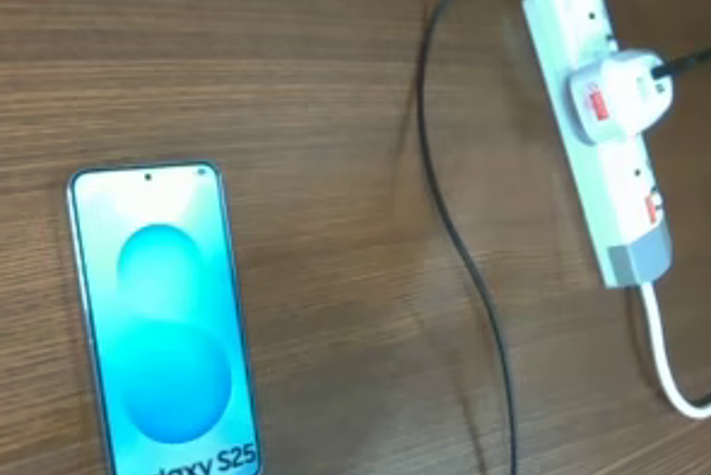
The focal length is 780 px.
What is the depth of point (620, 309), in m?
0.531
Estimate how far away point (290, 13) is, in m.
0.399
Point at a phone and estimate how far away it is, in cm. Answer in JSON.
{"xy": [150, 208], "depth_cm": 33.5}
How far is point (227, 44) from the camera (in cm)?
37.6
